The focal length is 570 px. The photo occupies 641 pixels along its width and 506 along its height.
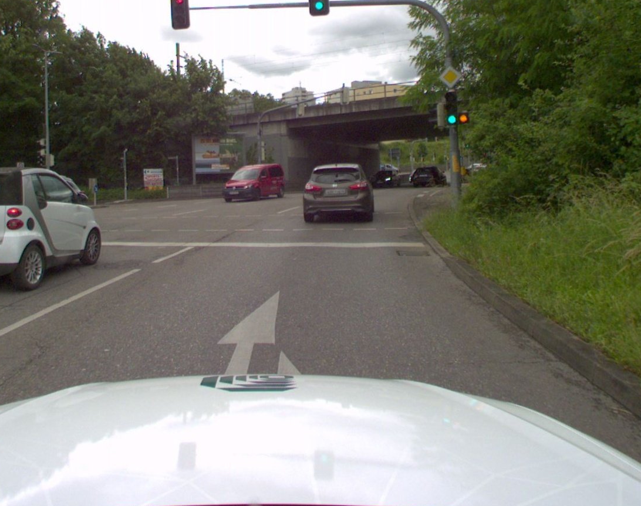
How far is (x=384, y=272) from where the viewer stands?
808cm

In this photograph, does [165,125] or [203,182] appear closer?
[165,125]

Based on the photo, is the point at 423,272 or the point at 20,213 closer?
the point at 20,213

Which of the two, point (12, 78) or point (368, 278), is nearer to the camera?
point (368, 278)

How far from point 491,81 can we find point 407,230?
4008mm

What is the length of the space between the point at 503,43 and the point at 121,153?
31329mm

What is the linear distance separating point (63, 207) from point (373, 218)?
9.36 metres

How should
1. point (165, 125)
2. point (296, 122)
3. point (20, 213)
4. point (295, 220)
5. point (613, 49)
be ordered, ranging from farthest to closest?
point (296, 122) > point (165, 125) > point (295, 220) > point (613, 49) > point (20, 213)

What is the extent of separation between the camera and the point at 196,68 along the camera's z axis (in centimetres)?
3866

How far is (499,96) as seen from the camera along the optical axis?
1370 centimetres

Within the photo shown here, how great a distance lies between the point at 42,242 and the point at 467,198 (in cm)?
744

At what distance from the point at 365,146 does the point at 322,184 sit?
48164mm

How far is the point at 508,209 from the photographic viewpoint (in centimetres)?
1020

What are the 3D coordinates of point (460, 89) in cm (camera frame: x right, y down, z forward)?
(357, -425, 1504)

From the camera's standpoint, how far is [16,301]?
20.4 ft

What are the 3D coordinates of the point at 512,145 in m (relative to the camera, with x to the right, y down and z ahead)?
(3.39, -1.97, 10.73)

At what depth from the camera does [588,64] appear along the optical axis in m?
8.88

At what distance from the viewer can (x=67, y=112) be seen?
124 ft

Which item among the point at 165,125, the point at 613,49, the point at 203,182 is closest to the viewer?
the point at 613,49

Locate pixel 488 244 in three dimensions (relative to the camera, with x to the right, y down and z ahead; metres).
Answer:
(2.09, -0.15, 7.79)

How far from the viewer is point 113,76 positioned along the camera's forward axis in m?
38.1

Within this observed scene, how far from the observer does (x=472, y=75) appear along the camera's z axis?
13.7 metres

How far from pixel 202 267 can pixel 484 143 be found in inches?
228
